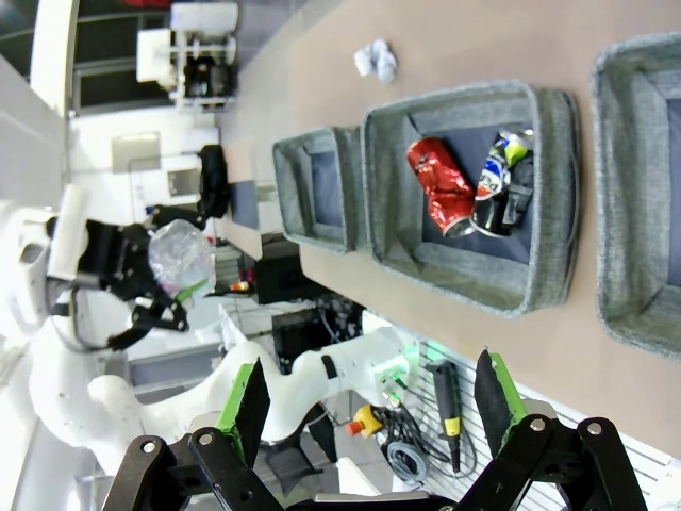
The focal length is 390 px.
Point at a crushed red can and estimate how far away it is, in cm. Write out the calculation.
Pixel: (443, 181)
Opposite edges: (425, 194), (465, 178)
Size in the image = √((465 - 425)² + (194 - 178)²) = 43 px
Real size ≈ 5.3 cm
Depth = focal length · real size / size in the image = 390 · 5.3 / 43 = 48.1 cm
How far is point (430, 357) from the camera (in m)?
0.818
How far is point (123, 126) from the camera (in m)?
5.078
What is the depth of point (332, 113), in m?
0.748
